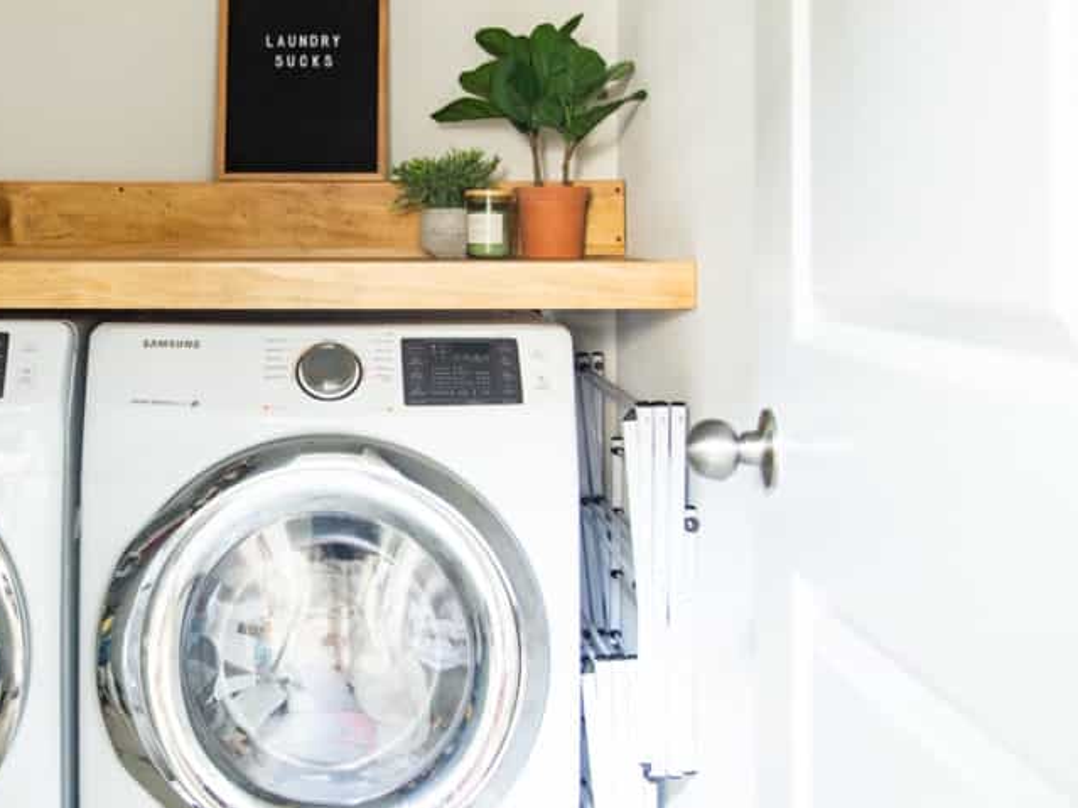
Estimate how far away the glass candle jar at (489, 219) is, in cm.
245.9
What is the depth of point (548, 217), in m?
2.473
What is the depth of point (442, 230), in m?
2.529
